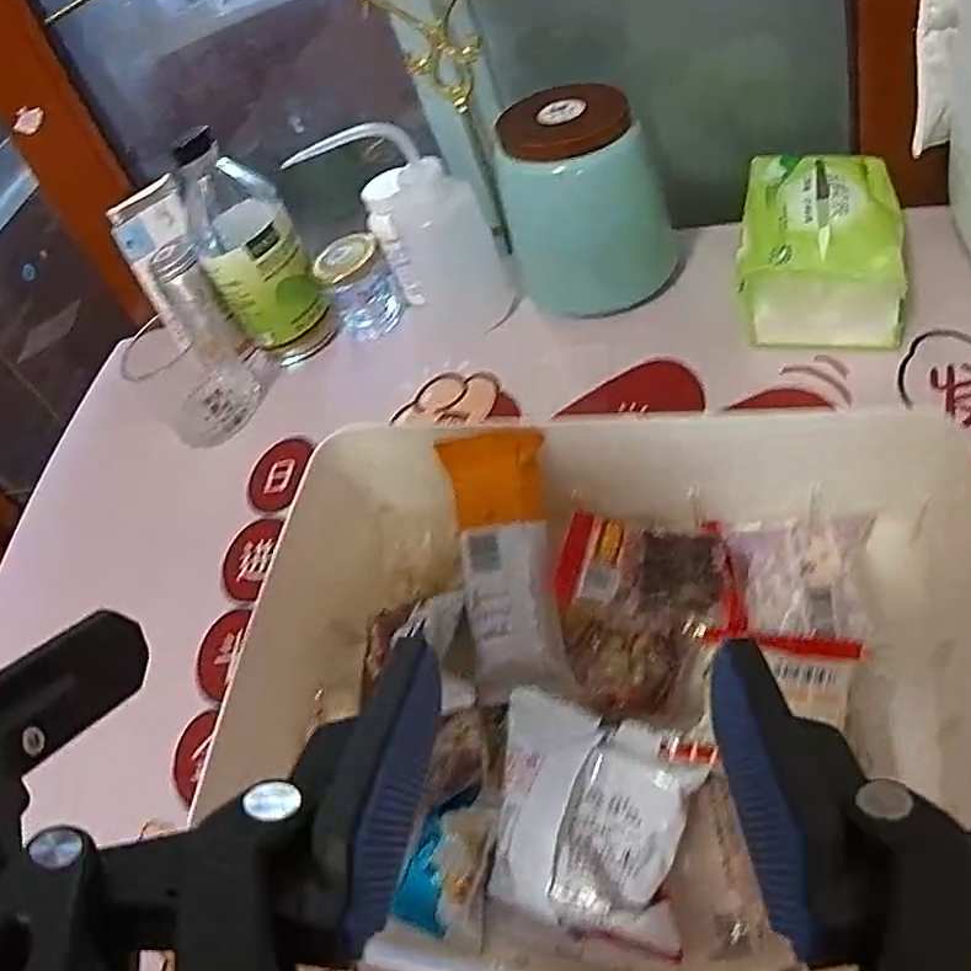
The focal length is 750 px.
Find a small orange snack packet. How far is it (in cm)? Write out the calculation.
Pixel: (492, 465)
Edges: (463, 571), (550, 555)
Apparent span = sqrt((550 - 463)**2 + (571 - 555)**2) = 88 px
Actual span ~ 4.0 cm
Distance = focal length * actual span / apparent span = 750 * 4.0 / 88 = 34.1 cm
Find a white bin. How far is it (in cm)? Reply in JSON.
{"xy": [937, 710], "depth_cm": 30.1}
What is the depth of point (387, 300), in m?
0.551
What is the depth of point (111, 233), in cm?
56.9
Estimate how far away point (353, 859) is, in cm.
7.2
